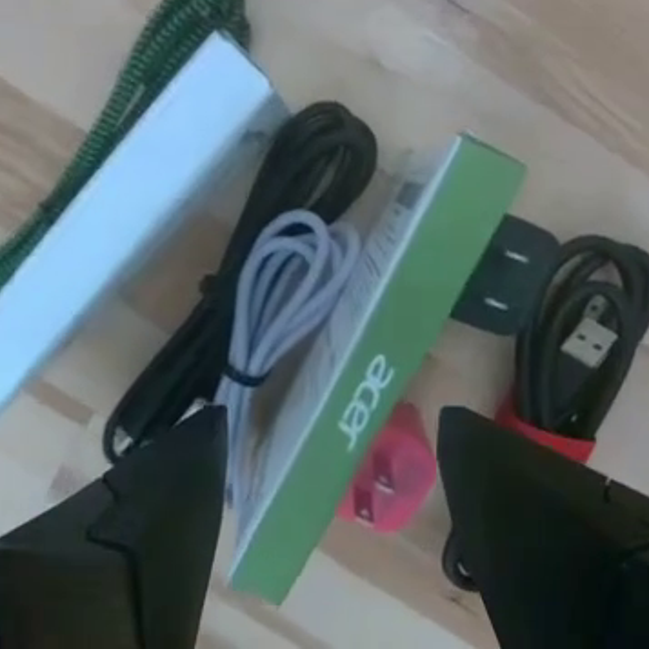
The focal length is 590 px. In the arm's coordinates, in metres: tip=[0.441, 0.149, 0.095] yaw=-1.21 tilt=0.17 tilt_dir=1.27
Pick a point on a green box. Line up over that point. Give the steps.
Green box: pixel (382, 368)
Where the gripper would land: (340, 387)
Error right in the image ~ 0.008 m
Error up in the image ~ 0.005 m
Image right, in the arm's axes = (cos(yaw), sin(yaw)) = (cos(-1.21), sin(-1.21)) = (0.353, -0.936)
Image up, in the arm's axes = (-sin(yaw), cos(yaw)) = (0.936, 0.353)
Move = error right * image right + error up * image up = 0.008 * (0.353, -0.936) + 0.005 * (0.936, 0.353) = (0.008, -0.006) m
Goal = tip + move = (0.441, 0.149) + (0.008, -0.006) = (0.449, 0.143) m
Length of the move = sqrt(0.008**2 + (-0.006)**2) = 0.010 m
Lined up to begin with (within 0.02 m)? 0.010 < 0.02, so yes
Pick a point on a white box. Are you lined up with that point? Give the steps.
White box: pixel (100, 246)
Where the gripper would land: (340, 387)
Error right in the image ~ -0.054 m
Error up in the image ~ 0.030 m
Image right, in the arm's axes = (cos(yaw), sin(yaw)) = (cos(-1.21), sin(-1.21)) = (0.353, -0.936)
Image up, in the arm's axes = (-sin(yaw), cos(yaw)) = (0.936, 0.353)
Move = error right * image right + error up * image up = -0.054 * (0.353, -0.936) + 0.030 * (0.936, 0.353) = (0.009, 0.061) m
Goal = tip + move = (0.441, 0.149) + (0.009, 0.061) = (0.450, 0.210) m
Length of the move = sqrt(0.009**2 + 0.061**2) = 0.062 m
Lined up (within 0.02 m)? 0.062 >= 0.02, so no
